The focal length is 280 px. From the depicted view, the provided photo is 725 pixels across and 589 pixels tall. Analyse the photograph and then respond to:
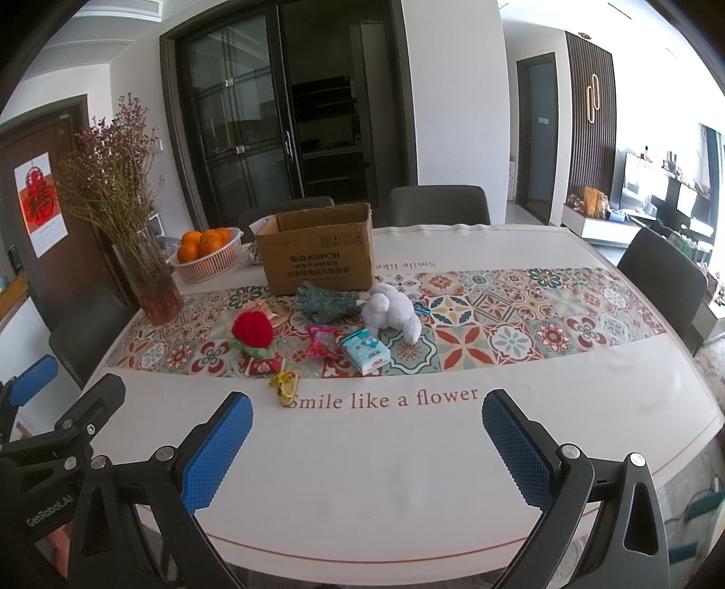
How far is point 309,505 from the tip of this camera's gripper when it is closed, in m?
0.243

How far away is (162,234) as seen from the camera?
1.647 metres

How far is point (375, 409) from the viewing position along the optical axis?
0.368m

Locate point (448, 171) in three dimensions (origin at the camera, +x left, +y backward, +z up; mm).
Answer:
(-485, -1463, 838)

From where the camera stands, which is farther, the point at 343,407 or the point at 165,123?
the point at 165,123

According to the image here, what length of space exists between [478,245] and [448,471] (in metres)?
0.621

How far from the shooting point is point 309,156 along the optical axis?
9.996 feet

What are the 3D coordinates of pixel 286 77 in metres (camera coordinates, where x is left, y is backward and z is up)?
(0.485, -1.186, 1.410)

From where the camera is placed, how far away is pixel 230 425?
0.089 m

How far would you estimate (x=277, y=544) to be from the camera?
0.733 ft

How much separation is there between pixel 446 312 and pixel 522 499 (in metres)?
0.355

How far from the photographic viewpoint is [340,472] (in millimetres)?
299

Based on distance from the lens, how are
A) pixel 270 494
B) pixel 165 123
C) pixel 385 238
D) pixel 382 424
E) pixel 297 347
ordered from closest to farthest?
pixel 270 494 < pixel 382 424 < pixel 297 347 < pixel 385 238 < pixel 165 123

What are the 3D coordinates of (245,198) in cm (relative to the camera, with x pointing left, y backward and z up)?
(83.9, -169.6, 78.6)

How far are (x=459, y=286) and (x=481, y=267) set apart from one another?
11.2 centimetres

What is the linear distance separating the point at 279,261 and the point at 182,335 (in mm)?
288

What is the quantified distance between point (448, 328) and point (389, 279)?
7.91 inches

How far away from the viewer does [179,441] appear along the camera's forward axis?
329 millimetres

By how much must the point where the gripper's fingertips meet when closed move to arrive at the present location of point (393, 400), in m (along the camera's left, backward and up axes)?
(-0.037, -0.247, -0.087)

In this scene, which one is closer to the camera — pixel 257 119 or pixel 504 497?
pixel 504 497

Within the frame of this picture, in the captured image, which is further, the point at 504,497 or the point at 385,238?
the point at 385,238

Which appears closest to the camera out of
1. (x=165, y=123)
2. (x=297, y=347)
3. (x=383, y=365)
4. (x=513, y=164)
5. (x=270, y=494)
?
(x=270, y=494)

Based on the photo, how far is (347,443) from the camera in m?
0.329

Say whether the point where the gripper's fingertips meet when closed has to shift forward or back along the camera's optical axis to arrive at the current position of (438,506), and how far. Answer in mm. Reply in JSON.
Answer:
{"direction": "forward", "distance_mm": 123}

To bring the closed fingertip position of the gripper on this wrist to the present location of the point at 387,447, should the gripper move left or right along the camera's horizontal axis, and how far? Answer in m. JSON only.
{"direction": "right", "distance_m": 0.025}

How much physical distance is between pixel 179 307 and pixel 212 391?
0.343 meters

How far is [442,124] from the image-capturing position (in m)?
1.285
